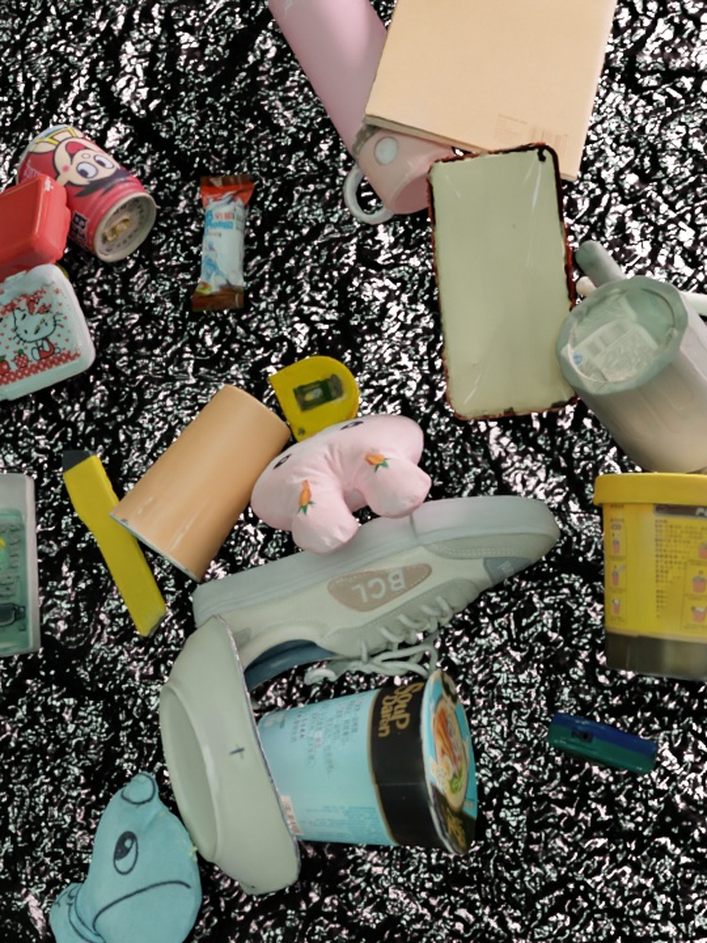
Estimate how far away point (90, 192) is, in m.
0.88
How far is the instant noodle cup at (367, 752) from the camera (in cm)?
74.4
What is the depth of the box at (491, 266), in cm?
77.1
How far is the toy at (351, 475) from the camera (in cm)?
76.2
